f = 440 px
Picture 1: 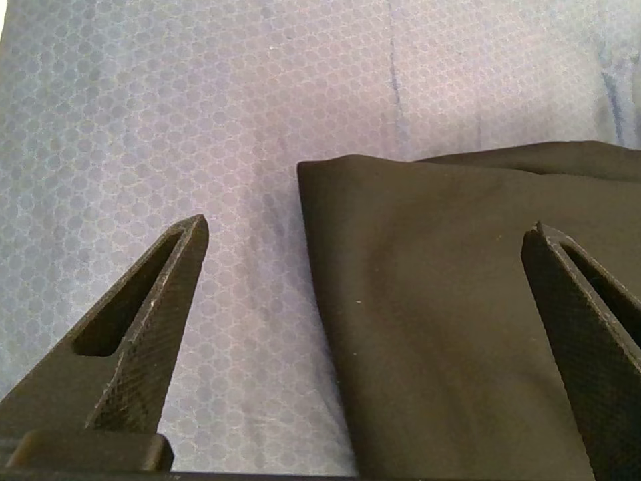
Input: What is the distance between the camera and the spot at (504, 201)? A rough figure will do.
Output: 22 centimetres.
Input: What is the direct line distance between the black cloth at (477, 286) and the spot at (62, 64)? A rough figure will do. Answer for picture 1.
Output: 21 centimetres.
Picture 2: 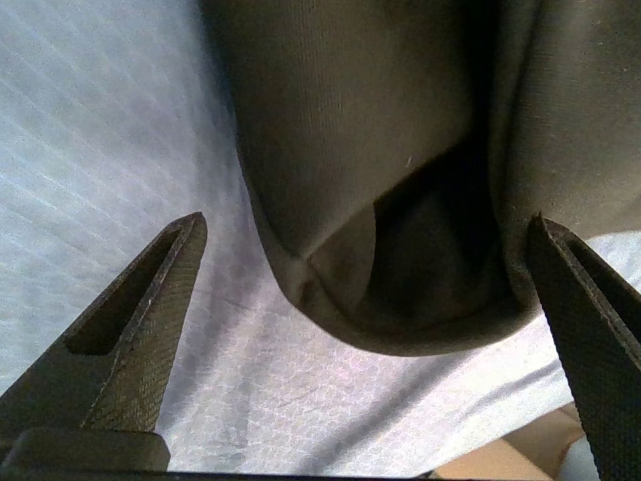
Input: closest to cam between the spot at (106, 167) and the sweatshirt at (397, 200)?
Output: The spot at (106, 167).
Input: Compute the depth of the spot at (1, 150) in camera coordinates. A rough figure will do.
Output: 11 centimetres.
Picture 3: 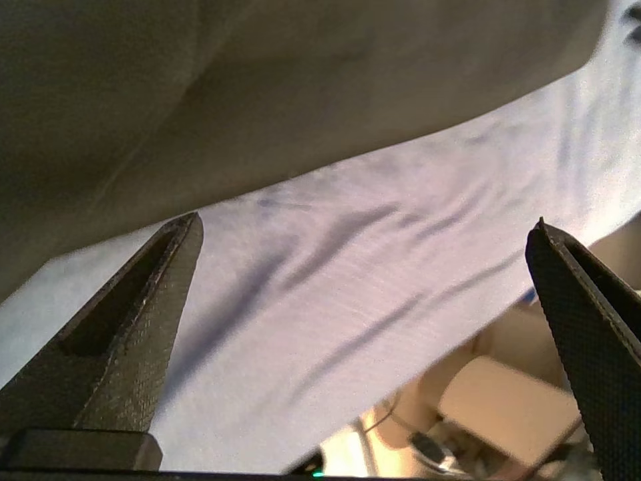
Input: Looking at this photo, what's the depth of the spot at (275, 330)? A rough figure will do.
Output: 26 centimetres.
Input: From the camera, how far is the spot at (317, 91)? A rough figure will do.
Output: 24 centimetres.
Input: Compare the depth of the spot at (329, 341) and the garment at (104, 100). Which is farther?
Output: The spot at (329, 341).
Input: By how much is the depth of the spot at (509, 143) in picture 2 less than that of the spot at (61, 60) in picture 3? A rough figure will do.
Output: 3 centimetres.
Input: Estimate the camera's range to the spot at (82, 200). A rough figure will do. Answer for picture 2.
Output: 12 centimetres.
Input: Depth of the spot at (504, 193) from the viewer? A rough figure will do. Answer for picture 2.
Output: 13 centimetres.
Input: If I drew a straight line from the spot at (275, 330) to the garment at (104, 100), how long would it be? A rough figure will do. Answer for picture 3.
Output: 15 centimetres.
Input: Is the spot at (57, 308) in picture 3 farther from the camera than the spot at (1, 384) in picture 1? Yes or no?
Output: Yes.
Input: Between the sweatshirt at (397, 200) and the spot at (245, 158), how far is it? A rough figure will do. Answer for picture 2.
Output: 6 centimetres.
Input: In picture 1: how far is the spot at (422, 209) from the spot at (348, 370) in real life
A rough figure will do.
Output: 8 centimetres.
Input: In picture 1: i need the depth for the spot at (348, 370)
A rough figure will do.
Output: 19 centimetres.
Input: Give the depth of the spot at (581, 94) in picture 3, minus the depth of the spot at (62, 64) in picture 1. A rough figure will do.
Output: 28 centimetres.
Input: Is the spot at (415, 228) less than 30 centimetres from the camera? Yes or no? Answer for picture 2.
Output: Yes.
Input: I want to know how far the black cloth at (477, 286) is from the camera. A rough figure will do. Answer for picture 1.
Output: 20 centimetres.
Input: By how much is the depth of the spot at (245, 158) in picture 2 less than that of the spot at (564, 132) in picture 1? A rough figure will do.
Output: 13 centimetres.
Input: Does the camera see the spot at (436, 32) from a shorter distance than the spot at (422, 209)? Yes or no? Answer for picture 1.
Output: No.
